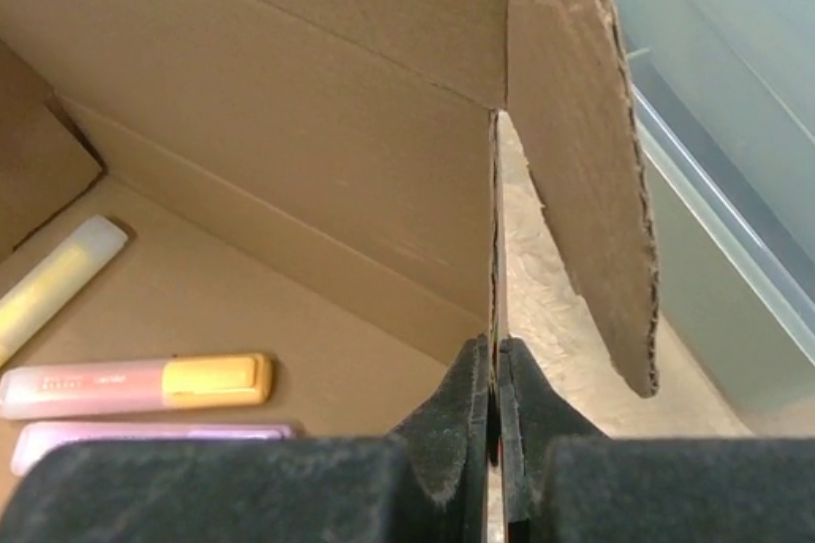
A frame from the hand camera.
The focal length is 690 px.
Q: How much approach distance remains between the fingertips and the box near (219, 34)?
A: roughly 5.5 centimeters
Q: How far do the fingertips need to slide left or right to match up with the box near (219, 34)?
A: 6.4 centimeters to the left
